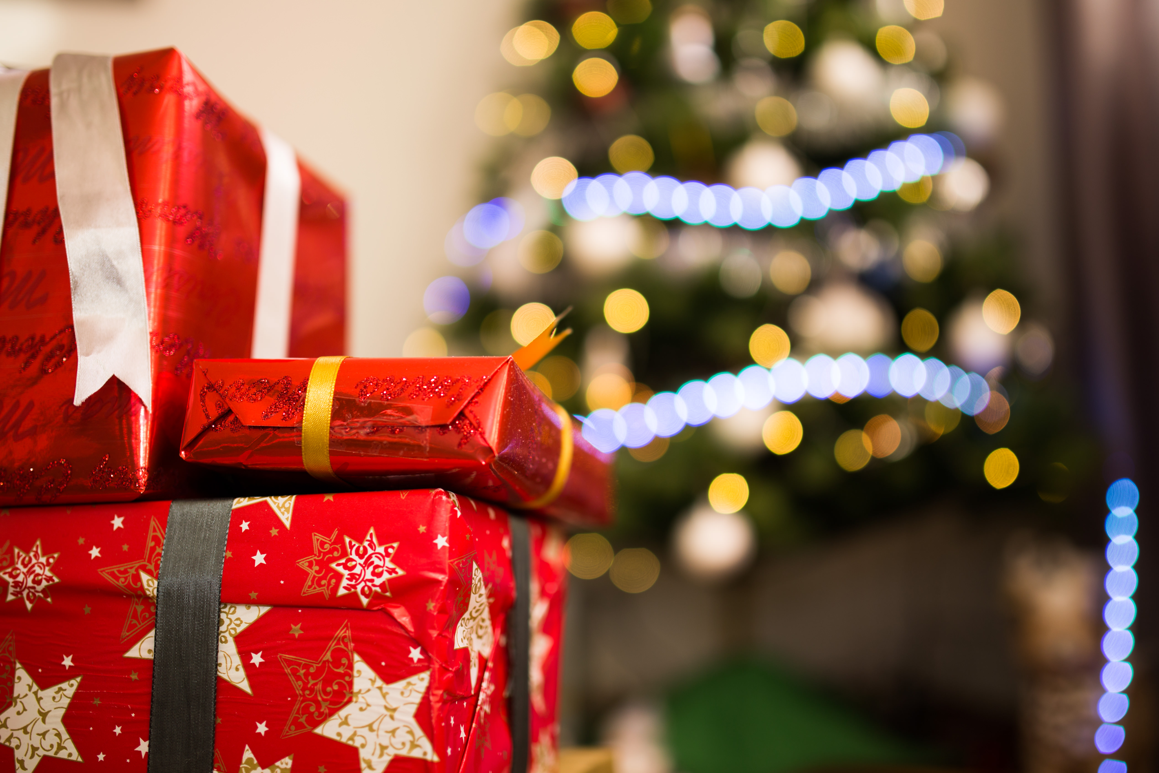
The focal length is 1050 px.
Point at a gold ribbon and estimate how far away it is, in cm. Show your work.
Location: (319, 418)
Edges: (316, 478), (323, 357)
Size in pixels = √((323 − 316)² + (478 − 357)²) = 121 px
Real size ≈ 5.5 cm
Depth = focal length × real size / size in pixels = 1050 × 5.5 / 121 = 47.7 cm
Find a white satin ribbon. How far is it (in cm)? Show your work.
Location: (97, 227)
Edges: (77, 53), (146, 405)
Size in pixels = √((146 − 77)² + (405 − 53)²) = 359 px
Real size ≈ 17.9 cm
Depth = focal length × real size / size in pixels = 1050 × 17.9 / 359 = 52.4 cm
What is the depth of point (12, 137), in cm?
55.8
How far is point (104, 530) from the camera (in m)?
0.498
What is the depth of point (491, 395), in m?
0.475
